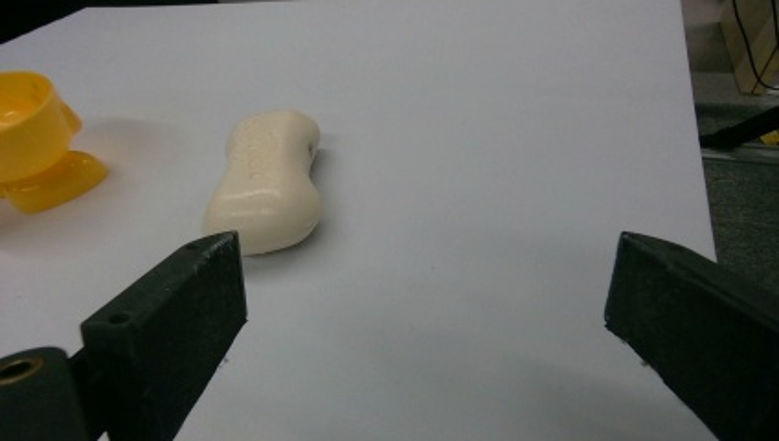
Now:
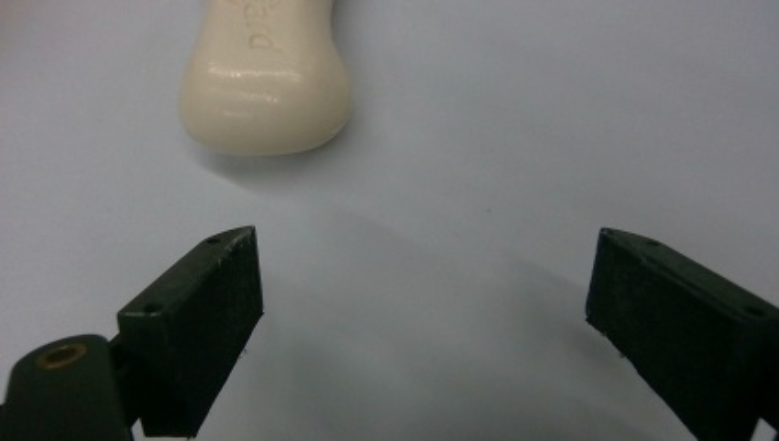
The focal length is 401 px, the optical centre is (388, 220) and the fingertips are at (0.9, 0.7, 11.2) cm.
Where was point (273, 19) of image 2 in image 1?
[266, 164]
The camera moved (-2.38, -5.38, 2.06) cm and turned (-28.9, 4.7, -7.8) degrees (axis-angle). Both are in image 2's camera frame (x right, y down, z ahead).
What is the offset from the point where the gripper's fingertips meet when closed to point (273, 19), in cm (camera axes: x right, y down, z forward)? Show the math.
Same point in image 1: (266, 164)
Lens distortion: small
Without the rotation = (266, 164) rotated by (28.9, -4.7, 7.8) degrees = (220, -113)
Parallax in y = -113 - 19 = -132 px
Pixels from centre = -113 - 220 = -333 px
Depth = (focal length * move down - pixels from centre * move ahead) / parallax = (401 * (-5.38) - (-333) * 2.06) / (-132) = (-2157.38 - (-685.98)) / (-132) = -1471.4 / (-132) = 11.1 cm
Right of the camera = (x - centre x) * depth / focal length = (273 - 388) * 11.1 / 401 = -3.2 cm
Down from the camera = (y - centre y) * depth / focal length = (19 - 220) * 11.1 / 401 = -5.6 cm
Offset = (right, down, depth) - fingertips = (-3.2, -5.6, 11.1) - (0.9, 0.7, 11.2) = (-4.1, -6.3, -0.1) cm
Between the fingers? no
